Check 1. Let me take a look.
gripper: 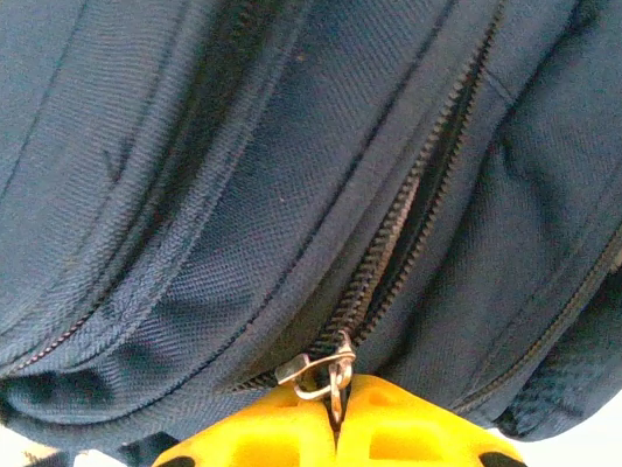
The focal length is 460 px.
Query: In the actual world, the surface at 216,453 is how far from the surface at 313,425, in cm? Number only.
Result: 1.5
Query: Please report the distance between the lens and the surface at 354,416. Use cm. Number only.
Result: 7.4
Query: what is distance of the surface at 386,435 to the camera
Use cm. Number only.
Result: 7.0
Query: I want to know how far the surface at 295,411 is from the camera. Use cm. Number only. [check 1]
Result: 7.7
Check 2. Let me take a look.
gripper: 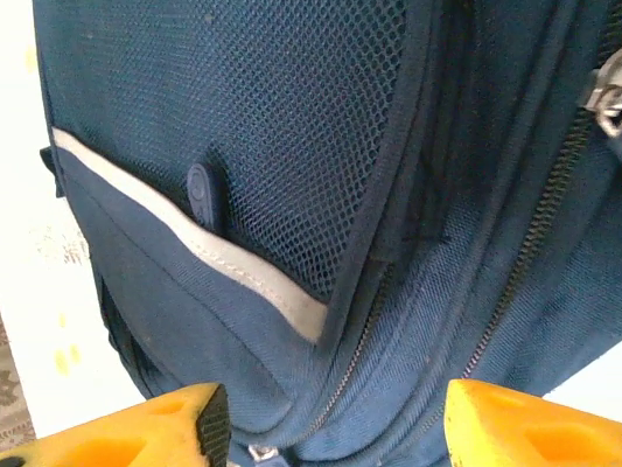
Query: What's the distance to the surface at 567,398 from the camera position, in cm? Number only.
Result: 17.3
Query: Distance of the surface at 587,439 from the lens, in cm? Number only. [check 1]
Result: 16.1
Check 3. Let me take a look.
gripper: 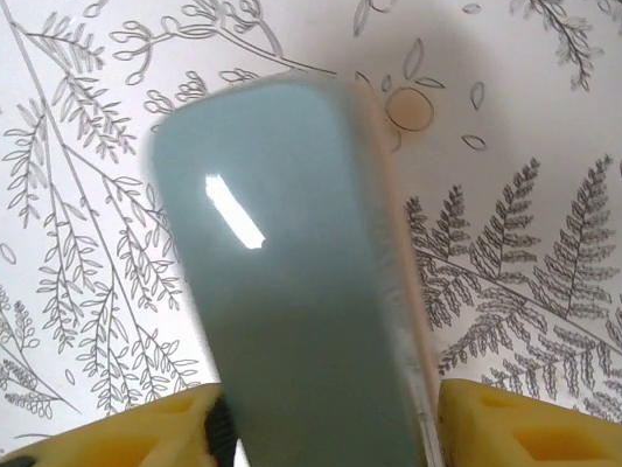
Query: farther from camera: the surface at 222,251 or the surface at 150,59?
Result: surface at 150,59
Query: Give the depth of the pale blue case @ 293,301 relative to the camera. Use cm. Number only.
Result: 8.3
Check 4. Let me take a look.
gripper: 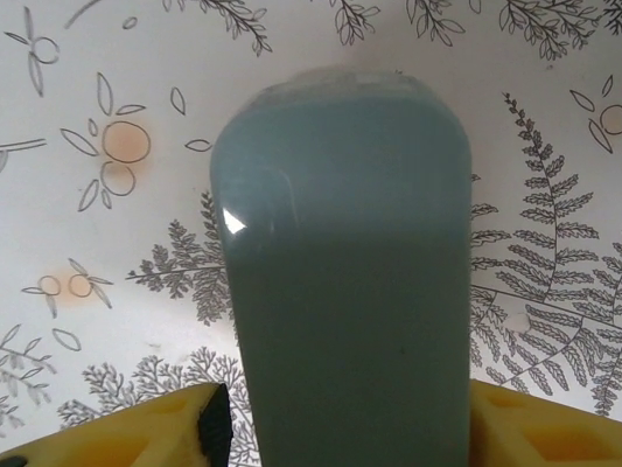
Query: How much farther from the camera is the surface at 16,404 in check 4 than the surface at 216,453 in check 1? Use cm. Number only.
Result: 7.6
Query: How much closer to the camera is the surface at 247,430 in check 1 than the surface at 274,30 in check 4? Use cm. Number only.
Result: 4.1
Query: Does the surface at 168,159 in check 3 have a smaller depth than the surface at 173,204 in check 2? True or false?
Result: True
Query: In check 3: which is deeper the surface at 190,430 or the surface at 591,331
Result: surface at 591,331
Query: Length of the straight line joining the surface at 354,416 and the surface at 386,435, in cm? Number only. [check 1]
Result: 0.6
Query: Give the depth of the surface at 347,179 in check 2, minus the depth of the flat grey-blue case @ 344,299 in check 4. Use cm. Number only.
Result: 3.7
